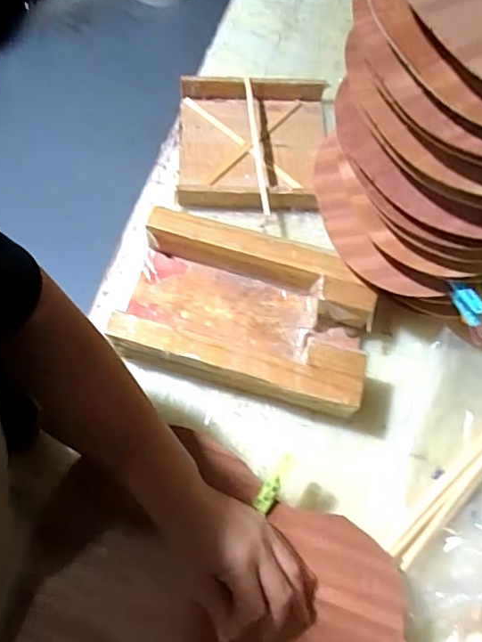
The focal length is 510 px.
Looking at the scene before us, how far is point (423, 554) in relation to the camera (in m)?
0.498

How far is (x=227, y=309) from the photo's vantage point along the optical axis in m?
0.593

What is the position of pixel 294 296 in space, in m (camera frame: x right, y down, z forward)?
(0.063, -0.029, 0.600)

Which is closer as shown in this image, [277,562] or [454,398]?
[277,562]

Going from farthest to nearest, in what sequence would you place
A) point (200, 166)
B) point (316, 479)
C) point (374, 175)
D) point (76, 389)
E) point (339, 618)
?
point (200, 166), point (316, 479), point (374, 175), point (339, 618), point (76, 389)

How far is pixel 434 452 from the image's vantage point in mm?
548

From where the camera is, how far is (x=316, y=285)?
56.7cm

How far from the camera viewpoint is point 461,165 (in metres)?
0.409

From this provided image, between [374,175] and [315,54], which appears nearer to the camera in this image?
[374,175]

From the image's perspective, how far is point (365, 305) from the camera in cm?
55.3

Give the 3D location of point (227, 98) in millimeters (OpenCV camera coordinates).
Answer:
(-20, -323, 729)

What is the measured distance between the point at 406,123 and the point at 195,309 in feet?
0.982

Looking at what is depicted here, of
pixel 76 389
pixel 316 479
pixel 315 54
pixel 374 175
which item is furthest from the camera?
pixel 315 54

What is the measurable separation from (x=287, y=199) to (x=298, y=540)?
0.402 metres

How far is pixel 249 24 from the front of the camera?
81.1cm

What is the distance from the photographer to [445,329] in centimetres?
56.8

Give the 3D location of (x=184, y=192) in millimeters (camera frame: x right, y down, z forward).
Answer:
(-71, -162, 635)

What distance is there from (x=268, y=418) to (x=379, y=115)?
32.6 centimetres

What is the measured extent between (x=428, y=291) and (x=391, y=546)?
10.04 inches

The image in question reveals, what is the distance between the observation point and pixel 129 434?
0.404 metres

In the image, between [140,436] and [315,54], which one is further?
[315,54]

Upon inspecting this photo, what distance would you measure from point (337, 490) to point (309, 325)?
18.1 cm

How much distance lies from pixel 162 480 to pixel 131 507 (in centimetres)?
6.2
